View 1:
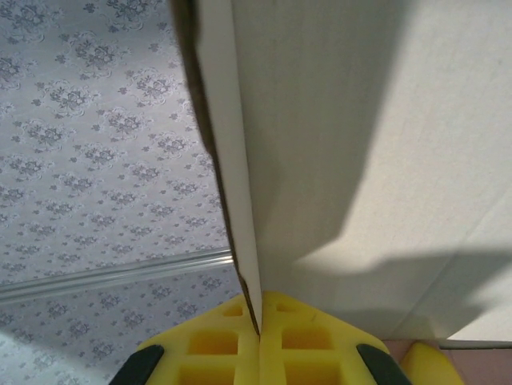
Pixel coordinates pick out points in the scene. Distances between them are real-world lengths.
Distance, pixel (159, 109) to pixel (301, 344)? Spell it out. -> Twenty inches
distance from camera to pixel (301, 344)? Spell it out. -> Three inches
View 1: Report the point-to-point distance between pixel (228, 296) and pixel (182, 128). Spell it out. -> Seventeen inches
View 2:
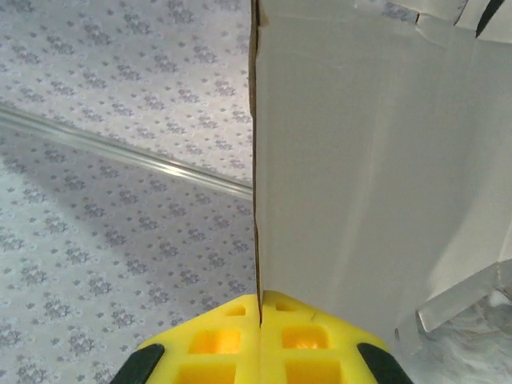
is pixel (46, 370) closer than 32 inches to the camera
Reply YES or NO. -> YES
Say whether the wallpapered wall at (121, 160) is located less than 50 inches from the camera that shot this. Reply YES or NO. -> YES
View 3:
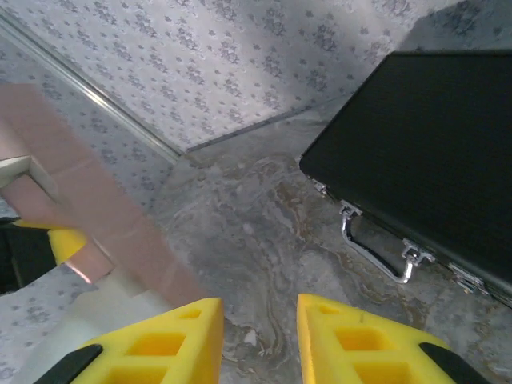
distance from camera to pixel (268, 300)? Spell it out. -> Sixteen inches
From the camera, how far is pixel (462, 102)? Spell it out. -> Twelve inches
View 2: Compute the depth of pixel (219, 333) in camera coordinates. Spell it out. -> Three inches
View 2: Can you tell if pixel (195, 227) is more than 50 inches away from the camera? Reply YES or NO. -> NO
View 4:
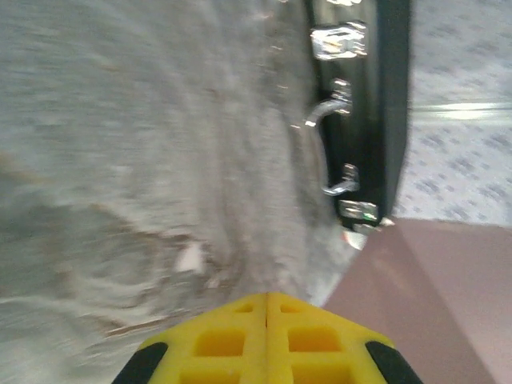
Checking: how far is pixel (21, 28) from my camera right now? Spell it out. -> Four inches
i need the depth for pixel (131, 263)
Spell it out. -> Five inches
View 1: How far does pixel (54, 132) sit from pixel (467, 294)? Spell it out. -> Twenty-three inches
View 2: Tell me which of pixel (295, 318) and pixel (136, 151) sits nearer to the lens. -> Pixel (295, 318)
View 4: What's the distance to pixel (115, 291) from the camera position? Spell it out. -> Five inches
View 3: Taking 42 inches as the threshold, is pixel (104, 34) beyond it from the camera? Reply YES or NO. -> NO
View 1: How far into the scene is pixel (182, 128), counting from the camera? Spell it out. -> Twenty-two inches
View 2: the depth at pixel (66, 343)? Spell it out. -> Twenty-four inches
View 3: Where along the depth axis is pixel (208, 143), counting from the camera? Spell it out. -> Thirty-four inches
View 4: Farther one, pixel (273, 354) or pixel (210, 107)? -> Pixel (210, 107)
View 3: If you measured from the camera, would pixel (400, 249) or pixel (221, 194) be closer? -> Pixel (400, 249)
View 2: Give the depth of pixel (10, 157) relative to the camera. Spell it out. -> Twenty-nine inches
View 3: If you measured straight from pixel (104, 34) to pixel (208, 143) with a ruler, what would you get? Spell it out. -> Fourteen inches
